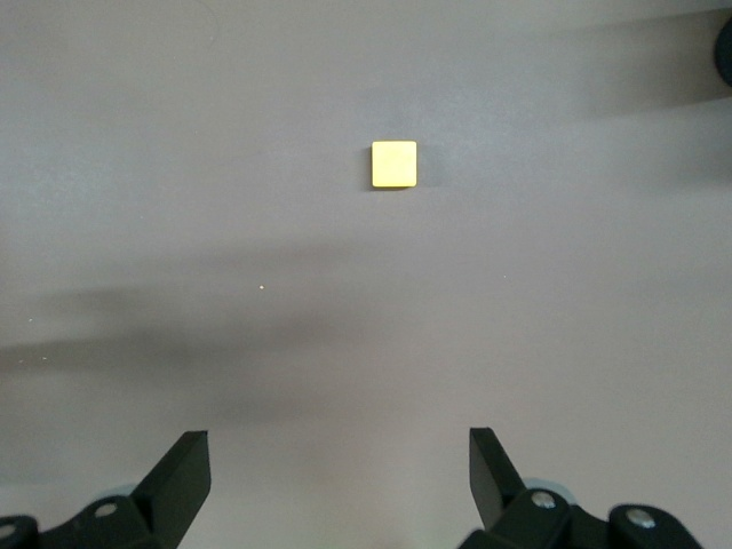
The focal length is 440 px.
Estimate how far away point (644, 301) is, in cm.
56.6
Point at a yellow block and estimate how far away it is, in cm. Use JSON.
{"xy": [392, 157], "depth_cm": 50.1}
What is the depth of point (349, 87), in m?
0.520
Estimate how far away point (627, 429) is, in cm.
60.2
